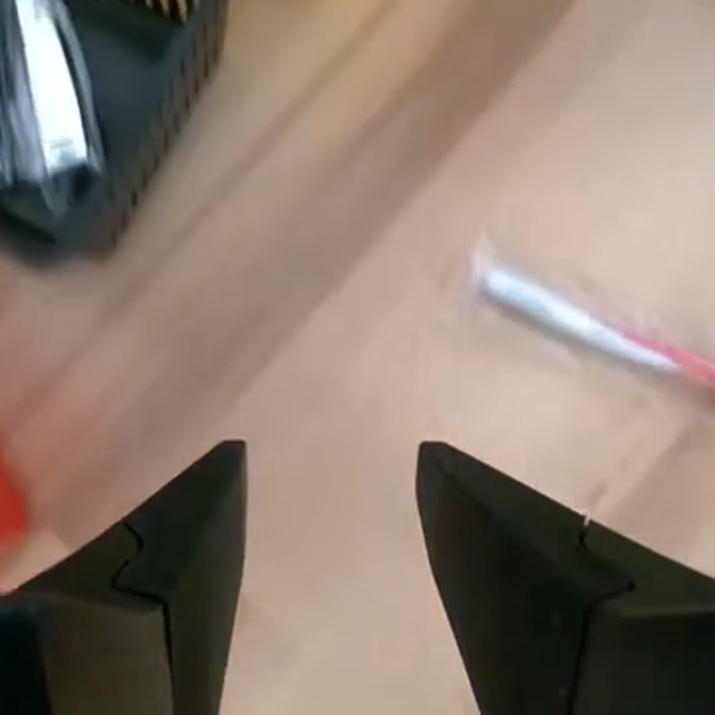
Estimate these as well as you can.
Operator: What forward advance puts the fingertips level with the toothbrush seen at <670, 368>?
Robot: 0.087 m or so.
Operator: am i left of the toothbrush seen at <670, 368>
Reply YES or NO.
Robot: YES
